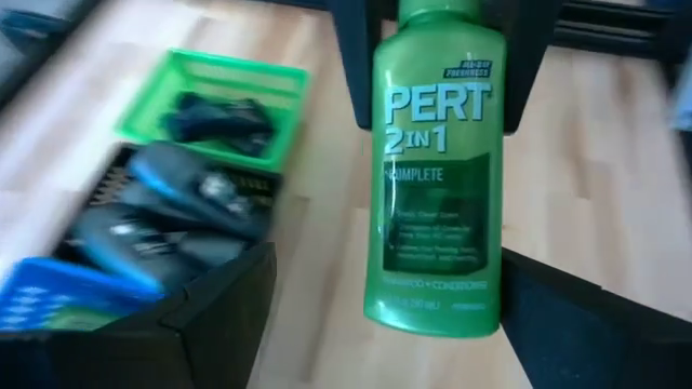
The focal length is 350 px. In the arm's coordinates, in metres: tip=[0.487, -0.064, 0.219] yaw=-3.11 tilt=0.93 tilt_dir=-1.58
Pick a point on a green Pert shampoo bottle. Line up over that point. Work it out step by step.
Green Pert shampoo bottle: at (438, 77)
Spot straight below the gripper: (381, 258)
Offset right in the image ≈ 0.010 m
Offset up in the image ≈ 0.027 m
Image right, in the arm's axes = (cos(yaw), sin(yaw)) = (cos(-3.11), sin(-3.11)) = (-1.000, -0.032)
Image up, in the arm's axes = (-sin(yaw), cos(yaw)) = (0.032, -1.000)
Move = offset right * image right + offset up * image up = 0.010 * (-1.000, -0.032) + 0.027 * (0.032, -1.000) = (-0.009, -0.027) m
New position = tip + move = (0.487, -0.064) + (-0.009, -0.027) = (0.478, -0.091) m
Length of the move = sqrt((-0.009)^2 + (-0.027)^2) = 0.028 m
Lined up before moving (within 0.02 m)? 0.028 >= 0.02, so no
